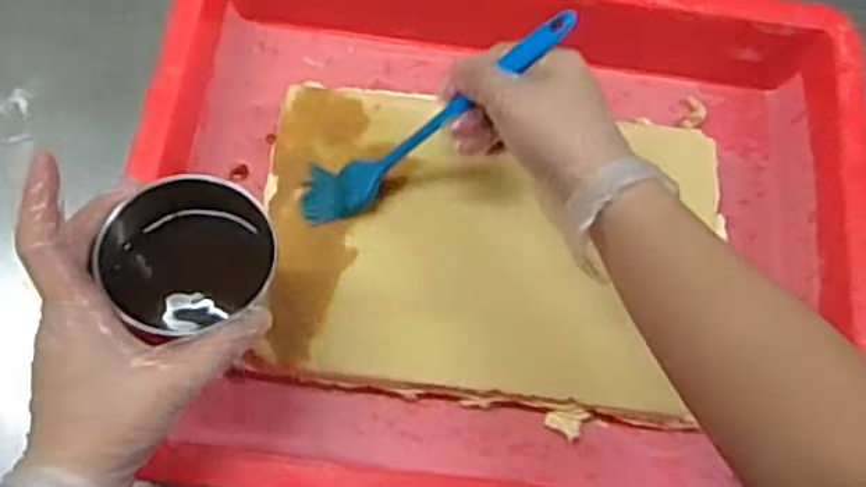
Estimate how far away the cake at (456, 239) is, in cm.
54.3
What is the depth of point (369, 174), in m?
0.48
